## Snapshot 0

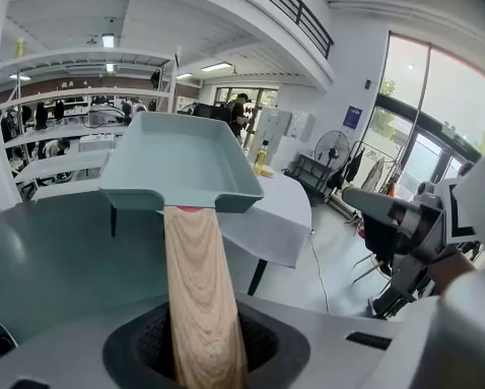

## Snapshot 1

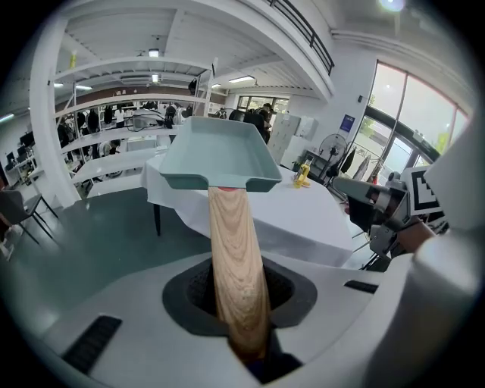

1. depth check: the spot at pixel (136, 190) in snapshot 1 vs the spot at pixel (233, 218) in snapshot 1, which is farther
The spot at pixel (136, 190) in snapshot 1.
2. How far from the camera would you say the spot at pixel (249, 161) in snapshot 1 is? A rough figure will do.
0.2m.
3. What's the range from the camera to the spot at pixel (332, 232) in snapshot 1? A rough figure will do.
0.4m.
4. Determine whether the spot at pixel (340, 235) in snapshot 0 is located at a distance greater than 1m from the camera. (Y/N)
Y.
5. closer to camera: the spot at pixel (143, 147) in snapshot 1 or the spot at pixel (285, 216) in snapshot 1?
The spot at pixel (285, 216) in snapshot 1.
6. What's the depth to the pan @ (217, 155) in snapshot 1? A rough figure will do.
0.2m.
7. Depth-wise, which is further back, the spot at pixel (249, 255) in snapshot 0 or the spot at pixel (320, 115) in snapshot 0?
The spot at pixel (320, 115) in snapshot 0.
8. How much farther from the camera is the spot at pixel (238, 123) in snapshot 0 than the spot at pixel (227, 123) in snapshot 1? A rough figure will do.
2.5m.
